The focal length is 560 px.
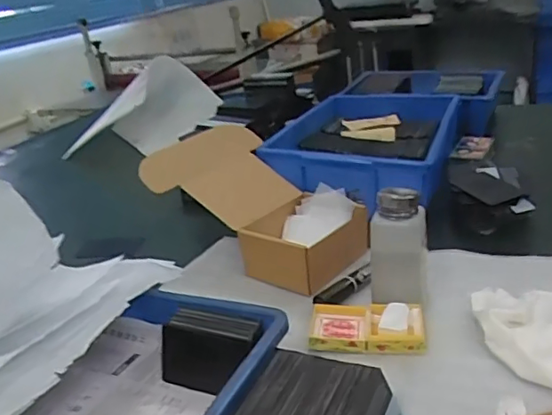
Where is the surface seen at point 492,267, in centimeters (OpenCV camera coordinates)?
(24.1, 6.7, 60.6)

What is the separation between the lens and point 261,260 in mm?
625

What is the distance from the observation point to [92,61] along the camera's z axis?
92.31 inches

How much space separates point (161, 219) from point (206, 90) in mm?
473

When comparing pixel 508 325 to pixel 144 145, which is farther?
pixel 144 145

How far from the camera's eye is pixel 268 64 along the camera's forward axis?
8.499ft

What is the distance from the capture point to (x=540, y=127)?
3.302 feet

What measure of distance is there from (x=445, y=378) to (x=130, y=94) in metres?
0.894

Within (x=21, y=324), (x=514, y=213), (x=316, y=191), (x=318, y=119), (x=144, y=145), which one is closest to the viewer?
(x=21, y=324)

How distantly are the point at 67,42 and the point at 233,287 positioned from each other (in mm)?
1929

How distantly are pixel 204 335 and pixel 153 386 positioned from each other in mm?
70

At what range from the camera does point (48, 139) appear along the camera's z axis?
4.532ft

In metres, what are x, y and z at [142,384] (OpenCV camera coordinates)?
(-0.118, 0.156, 0.502)

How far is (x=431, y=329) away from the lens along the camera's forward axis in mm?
524

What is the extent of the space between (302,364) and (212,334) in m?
0.085

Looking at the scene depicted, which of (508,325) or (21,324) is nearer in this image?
(21,324)

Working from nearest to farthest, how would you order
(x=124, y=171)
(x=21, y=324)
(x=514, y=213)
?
(x=21, y=324), (x=514, y=213), (x=124, y=171)

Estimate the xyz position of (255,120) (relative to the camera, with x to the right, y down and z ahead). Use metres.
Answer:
(-0.034, -0.146, 0.945)

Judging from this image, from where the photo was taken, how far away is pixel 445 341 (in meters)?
0.505

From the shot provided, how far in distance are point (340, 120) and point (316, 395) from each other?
642 mm

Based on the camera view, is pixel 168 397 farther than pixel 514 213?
No

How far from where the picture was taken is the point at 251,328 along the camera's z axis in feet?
1.553

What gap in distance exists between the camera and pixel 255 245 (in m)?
0.624
